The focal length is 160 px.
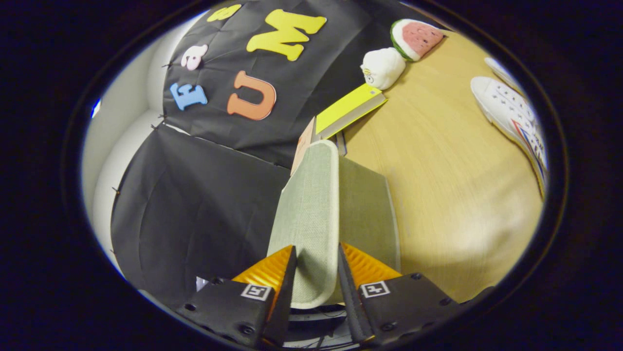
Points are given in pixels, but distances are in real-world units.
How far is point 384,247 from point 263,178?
902mm

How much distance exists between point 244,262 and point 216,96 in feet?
3.897

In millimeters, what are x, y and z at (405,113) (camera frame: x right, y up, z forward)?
(228, 191, 320)

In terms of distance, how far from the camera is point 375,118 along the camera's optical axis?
17.17 inches

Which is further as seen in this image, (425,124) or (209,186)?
(209,186)

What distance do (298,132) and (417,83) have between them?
0.711 m

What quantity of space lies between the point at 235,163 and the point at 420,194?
1.015 m

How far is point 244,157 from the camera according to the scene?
0.966 metres

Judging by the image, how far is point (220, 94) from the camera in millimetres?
679

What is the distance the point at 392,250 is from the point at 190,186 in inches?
43.31

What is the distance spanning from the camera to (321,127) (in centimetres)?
49.0

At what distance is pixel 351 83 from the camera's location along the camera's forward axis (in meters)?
0.588

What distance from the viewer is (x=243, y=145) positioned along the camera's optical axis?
3.289 feet

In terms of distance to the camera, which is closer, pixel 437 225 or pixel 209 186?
pixel 437 225

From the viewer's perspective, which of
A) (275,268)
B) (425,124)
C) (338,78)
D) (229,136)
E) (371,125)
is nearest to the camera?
(275,268)

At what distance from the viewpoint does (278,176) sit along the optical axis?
101.6cm

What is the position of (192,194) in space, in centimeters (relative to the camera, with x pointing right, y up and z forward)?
(-78.7, -11.1, 76.4)

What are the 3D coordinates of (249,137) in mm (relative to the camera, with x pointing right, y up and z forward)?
(-437, 317, 940)

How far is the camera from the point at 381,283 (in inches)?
2.55

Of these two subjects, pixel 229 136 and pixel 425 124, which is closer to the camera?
pixel 425 124

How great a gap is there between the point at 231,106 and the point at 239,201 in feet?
2.215

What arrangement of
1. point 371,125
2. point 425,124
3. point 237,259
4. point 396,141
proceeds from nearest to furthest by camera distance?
point 425,124, point 396,141, point 371,125, point 237,259

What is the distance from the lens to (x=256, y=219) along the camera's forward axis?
88.0cm
